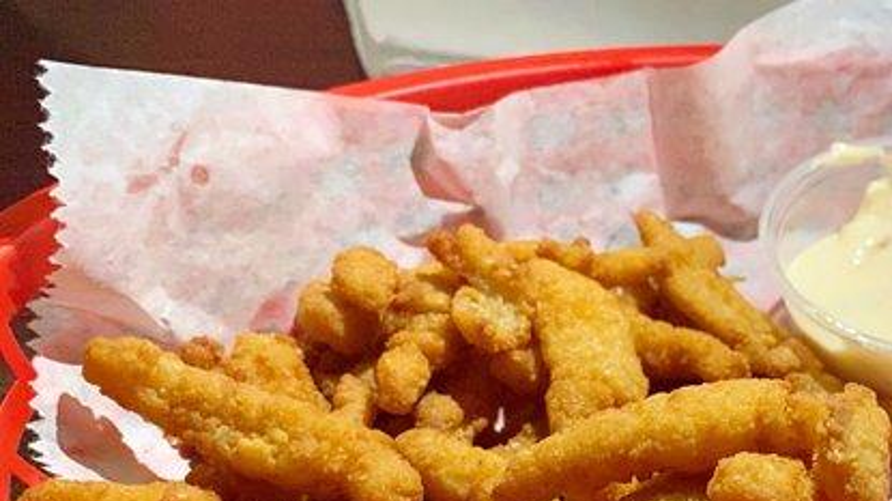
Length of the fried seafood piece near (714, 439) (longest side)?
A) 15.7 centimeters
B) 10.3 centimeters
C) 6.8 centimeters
C
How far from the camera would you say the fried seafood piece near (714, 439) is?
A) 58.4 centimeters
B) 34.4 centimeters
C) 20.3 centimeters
B
